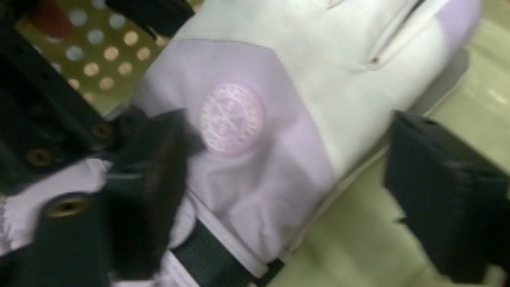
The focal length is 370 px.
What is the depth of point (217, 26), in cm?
15.7
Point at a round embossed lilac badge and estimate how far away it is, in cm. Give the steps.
Pixel: (232, 108)
Endpoints: (232, 83), (232, 154)
Apparent size = 154 - 83 = 71 px
Physical size ≈ 2.7 cm
Depth = focal length * physical size / apparent size = 370 * 2.7 / 71 = 14.1 cm
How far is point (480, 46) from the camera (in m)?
0.206
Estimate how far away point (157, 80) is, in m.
0.158
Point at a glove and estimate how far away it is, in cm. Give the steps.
Pixel: (309, 49)
Endpoints: (177, 36), (343, 174)
Apparent size = sqrt((343 - 177)^2 + (174 - 36)^2) = 216 px
Physical size ≈ 9.2 cm
Depth = focal length * physical size / apparent size = 370 * 9.2 / 216 = 15.8 cm
